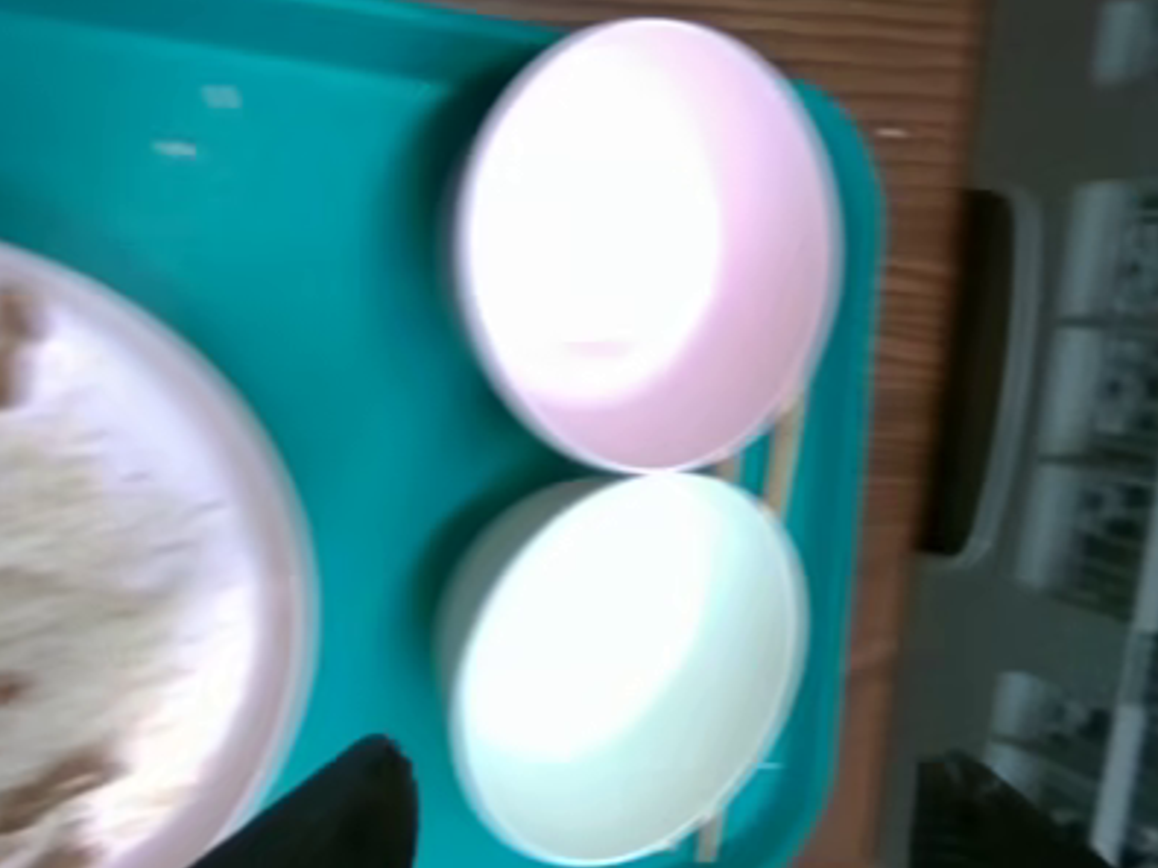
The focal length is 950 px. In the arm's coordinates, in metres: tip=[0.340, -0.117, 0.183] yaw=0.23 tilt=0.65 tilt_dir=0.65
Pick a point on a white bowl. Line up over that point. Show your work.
White bowl: at (621, 635)
Spot straight below the gripper: (269, 469)
Gap right in the image ≈ 0.112 m
Gap up in the image ≈ -0.077 m
Image right, in the arm's axes = (cos(yaw), sin(yaw)) = (cos(0.23), sin(0.23)) = (0.974, 0.228)
Image up, in the arm's axes = (-sin(yaw), cos(yaw)) = (-0.228, 0.974)
Move = gap right × image right + gap up × image up = 0.112 × (0.974, 0.228) + (-0.077) × (-0.228, 0.974) = (0.127, -0.049) m
New position = tip + move = (0.340, -0.117) + (0.127, -0.049) = (0.467, -0.166) m
Distance to move = √(0.127² + (-0.049)²) = 0.136 m
Lined up before the move (within 0.02 m)? 0.136 ≥ 0.02, so no
